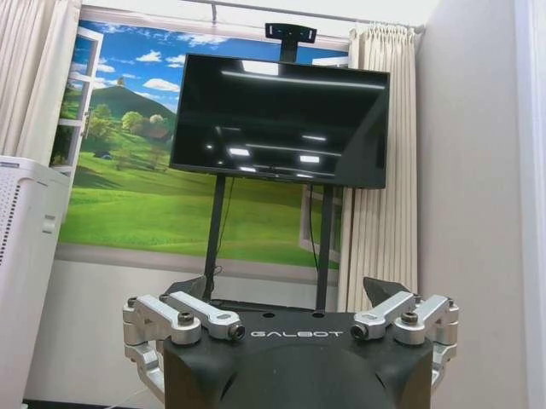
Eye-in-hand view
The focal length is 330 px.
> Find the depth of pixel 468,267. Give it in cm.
125.1 centimetres
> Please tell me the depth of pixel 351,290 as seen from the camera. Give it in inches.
59.8 inches
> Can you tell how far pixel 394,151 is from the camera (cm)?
165.0 centimetres
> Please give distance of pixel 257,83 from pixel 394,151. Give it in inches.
29.4 inches
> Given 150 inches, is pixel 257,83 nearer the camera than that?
yes
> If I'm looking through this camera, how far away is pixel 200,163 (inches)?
58.1 inches
